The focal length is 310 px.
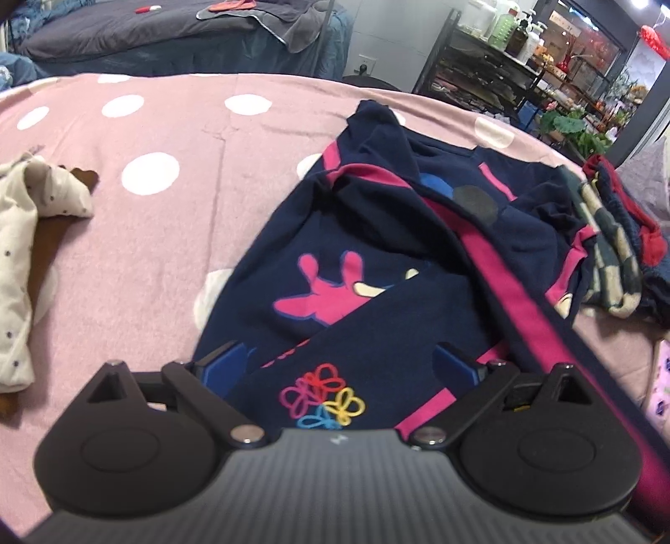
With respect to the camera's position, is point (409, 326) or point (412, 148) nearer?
point (409, 326)

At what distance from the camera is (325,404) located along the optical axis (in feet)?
0.640

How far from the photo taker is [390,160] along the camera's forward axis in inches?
13.91

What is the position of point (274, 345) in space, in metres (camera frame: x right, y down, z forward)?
(-0.045, 0.056, 0.216)

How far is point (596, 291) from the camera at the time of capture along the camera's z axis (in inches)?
10.34

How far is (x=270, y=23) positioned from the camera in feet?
2.091

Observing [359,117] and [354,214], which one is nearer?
[354,214]

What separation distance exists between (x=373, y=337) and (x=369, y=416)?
5.8cm

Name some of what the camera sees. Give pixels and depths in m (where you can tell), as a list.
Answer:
- cream dotted garment (21,234)
- navy garment (377,250): 0.276 m
- dark bed (125,33)
- pink dotted bedspread (167,125): 0.336 m

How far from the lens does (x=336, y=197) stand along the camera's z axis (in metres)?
0.293

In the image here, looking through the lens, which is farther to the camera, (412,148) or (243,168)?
(412,148)

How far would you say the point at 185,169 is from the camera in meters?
0.300

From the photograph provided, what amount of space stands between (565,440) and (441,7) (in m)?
1.514

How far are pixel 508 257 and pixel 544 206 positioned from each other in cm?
14.9

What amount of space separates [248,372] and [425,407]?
12.4 centimetres

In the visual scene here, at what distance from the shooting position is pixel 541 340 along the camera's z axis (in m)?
0.224

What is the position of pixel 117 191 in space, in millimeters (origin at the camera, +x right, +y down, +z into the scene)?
(-230, -79, 260)

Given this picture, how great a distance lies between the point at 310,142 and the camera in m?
0.372
